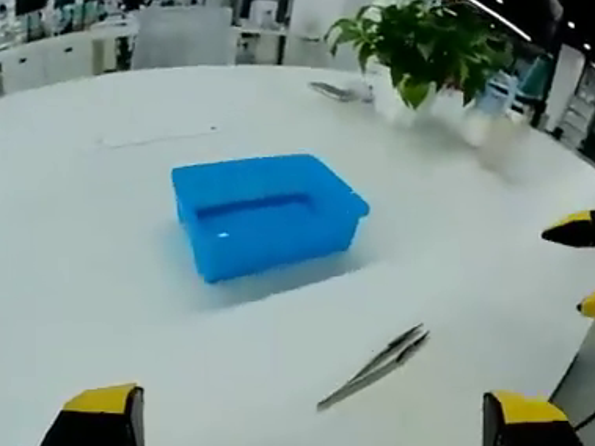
Not the pixel distance, the real one: how far is the blue container at x=266, y=212 from the point at x=272, y=90, in millimetres? Just the number.
531
what is distance between the point at x=132, y=424 and the point at x=424, y=415
In millimetres, please. Just the number.
211
Which is closer: the blue container at x=266, y=212, the point at x=272, y=90?
blue container at x=266, y=212
What's the distance to the point at x=339, y=410 from the camera position, in millimetres? Just the number.
205
In the actual world, the point at x=339, y=410 is how far from the point at x=347, y=33, in millimetres? Just the number.
730
